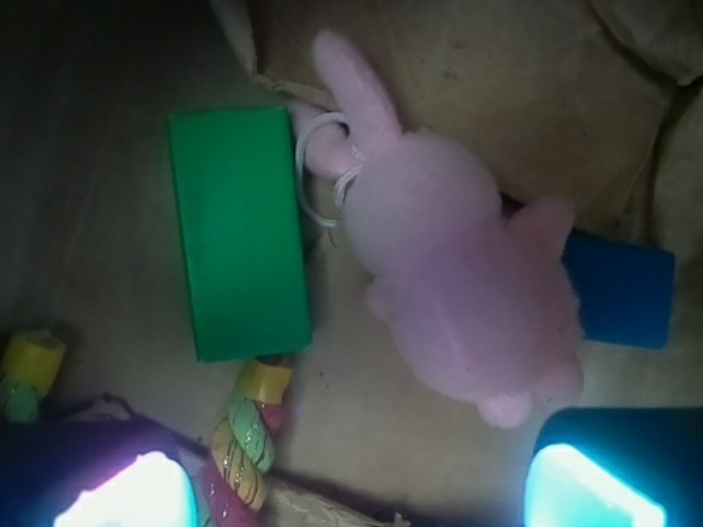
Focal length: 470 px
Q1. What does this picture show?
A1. A pink plush toy lies on a brown surface with a green block, a blue block and colourful twisted pieces around it, above two glowing gripper fingertips.

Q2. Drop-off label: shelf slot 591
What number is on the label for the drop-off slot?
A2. 591

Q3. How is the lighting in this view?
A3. Dim, with overexposed glowing patches at the bottom

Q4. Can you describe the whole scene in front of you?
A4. A fuzzy pink plush toy with a pale loop of cord rests on a creased brown, paper-like surface, partly covering a blue block. A green rectangular block lies to its left, and colourful twisted pieces with yellow ends are toward the lower left. Your two gripper fingertips show at the bottom edge, with bright glowing patches.

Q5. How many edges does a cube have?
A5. Twelve

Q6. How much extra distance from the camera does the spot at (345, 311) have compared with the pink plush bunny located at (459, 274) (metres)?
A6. 0.032 m

